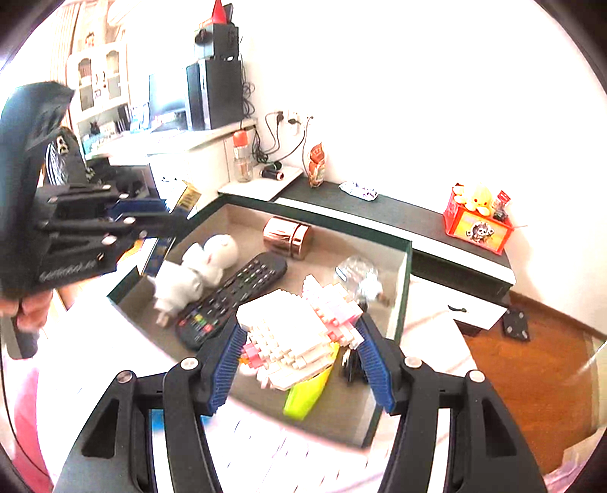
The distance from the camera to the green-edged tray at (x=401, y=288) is 22.5 cm.
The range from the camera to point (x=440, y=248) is 82.6 cm.
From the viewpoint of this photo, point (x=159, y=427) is 14.1 cm away.
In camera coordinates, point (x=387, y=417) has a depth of 16.2 cm.
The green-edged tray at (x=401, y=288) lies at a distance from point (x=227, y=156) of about 108.3 cm.
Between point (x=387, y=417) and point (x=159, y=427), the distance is 20.6 cm.
